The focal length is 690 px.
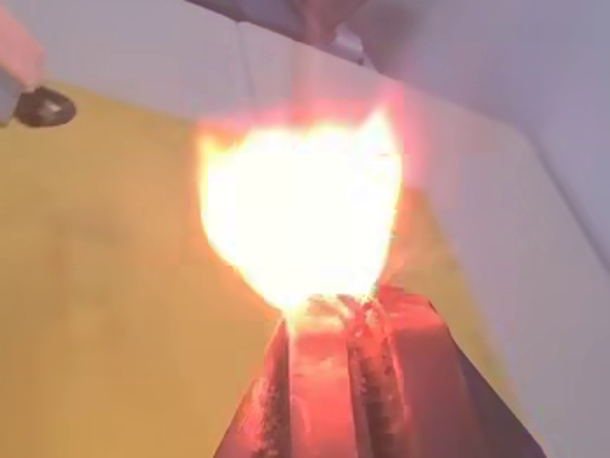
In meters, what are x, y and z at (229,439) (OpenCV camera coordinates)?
(-0.008, 0.021, 0.069)

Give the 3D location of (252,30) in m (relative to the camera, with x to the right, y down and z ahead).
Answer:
(-0.053, -0.194, 0.677)

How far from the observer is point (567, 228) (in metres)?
0.75

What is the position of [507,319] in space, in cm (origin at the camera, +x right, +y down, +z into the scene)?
(15.9, 7.1, 55.2)

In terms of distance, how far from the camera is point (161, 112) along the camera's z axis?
478 mm

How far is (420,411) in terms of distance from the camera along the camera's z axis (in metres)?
0.07

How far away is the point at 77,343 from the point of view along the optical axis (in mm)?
316

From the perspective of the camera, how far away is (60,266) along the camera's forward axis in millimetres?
341

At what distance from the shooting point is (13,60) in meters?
0.20

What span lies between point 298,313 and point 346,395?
16 mm

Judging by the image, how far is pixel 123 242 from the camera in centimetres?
37.5

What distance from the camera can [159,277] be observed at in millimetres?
371

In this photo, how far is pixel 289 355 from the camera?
0.08 meters
